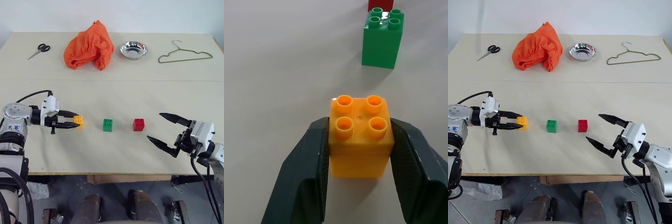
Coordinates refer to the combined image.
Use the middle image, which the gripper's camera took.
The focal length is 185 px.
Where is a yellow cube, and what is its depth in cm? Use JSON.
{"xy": [359, 138], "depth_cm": 8.5}
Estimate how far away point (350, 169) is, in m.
0.102
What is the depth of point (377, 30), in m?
0.149
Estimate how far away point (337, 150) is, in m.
0.087
